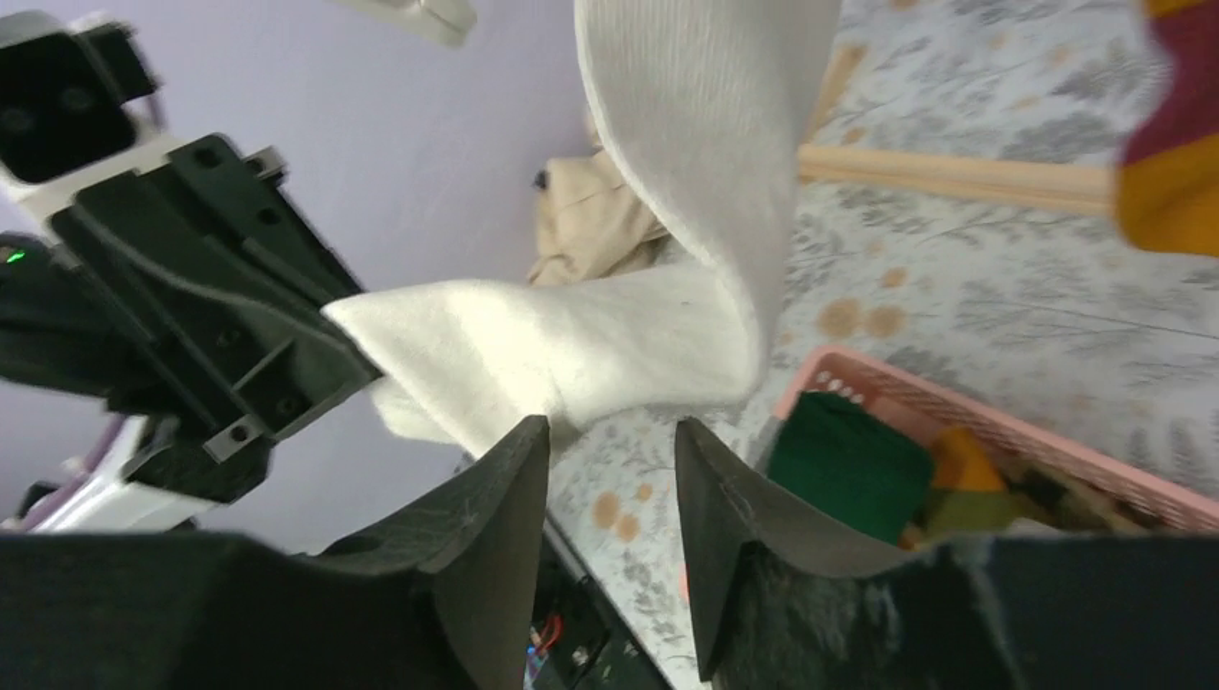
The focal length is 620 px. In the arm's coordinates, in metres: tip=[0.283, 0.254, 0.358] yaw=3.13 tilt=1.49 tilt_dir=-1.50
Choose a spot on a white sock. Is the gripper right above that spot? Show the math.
White sock: pixel (690, 187)
Spot straight below the gripper: (1050, 618)
Error right in the picture ≈ 0.036 m (as if seen from straight overhead; perspective puts the point's pixel left of the landing spot)
Error up in the picture ≈ 0.047 m
Picture right, in the arm's axes = (cos(yaw), sin(yaw)) = (cos(3.13), sin(3.13)) = (-1.000, 0.012)
Picture up, in the arm's axes = (-sin(yaw), cos(yaw)) = (-0.012, -1.000)
Move = error right × picture right + error up × picture up = 0.036 × (-1.000, 0.012) + 0.047 × (-0.012, -1.000) = (-0.037, -0.047) m
Goal = tip + move = (0.283, 0.254) + (-0.037, -0.047) = (0.246, 0.207) m
Distance to move = √((-0.037)² + (-0.047)²) = 0.060 m
Lined up (within 0.02 m)? 0.060 ≥ 0.02, so no
